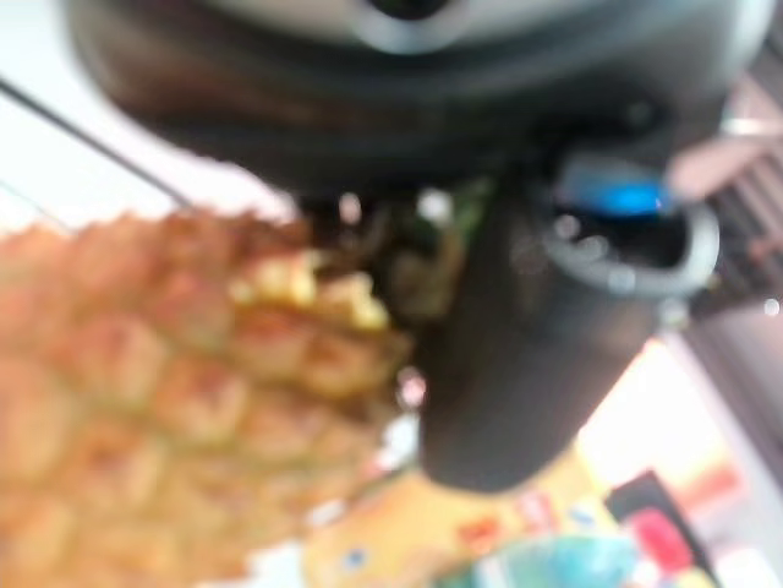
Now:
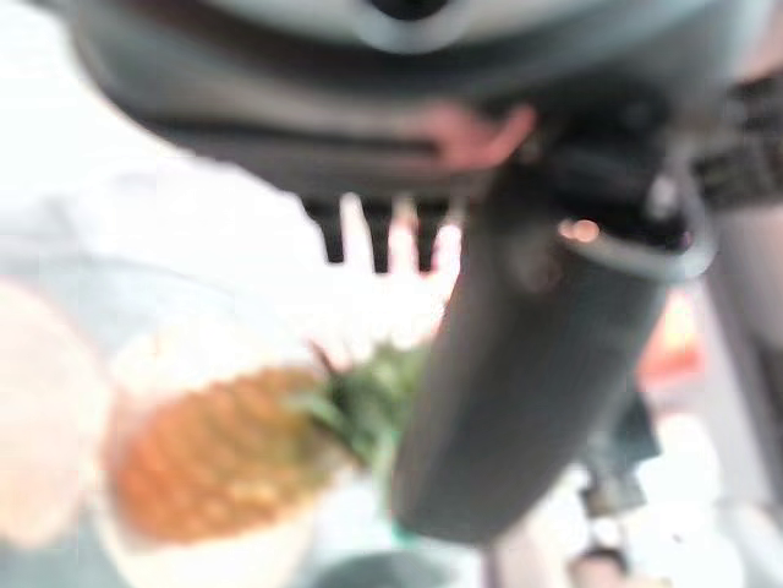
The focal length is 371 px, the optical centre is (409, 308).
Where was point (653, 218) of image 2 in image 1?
on the gripper
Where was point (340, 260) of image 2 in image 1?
moved
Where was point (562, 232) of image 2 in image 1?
moved
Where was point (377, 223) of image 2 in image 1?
on the gripper
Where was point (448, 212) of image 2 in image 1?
moved
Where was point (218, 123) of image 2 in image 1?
on the gripper
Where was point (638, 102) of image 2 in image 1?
on the gripper
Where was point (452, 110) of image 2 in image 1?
moved
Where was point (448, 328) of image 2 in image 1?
moved
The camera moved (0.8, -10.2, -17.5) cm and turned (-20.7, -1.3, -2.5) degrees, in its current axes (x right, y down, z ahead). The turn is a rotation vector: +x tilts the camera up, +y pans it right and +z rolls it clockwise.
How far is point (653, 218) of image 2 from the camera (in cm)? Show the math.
Same point in image 1: it moves with the camera, so can't triangulate
Depth ≈ 5.4 cm
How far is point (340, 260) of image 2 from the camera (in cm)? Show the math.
Same point in image 1: it moved, so can't triangulate
Depth ≈ 13.8 cm
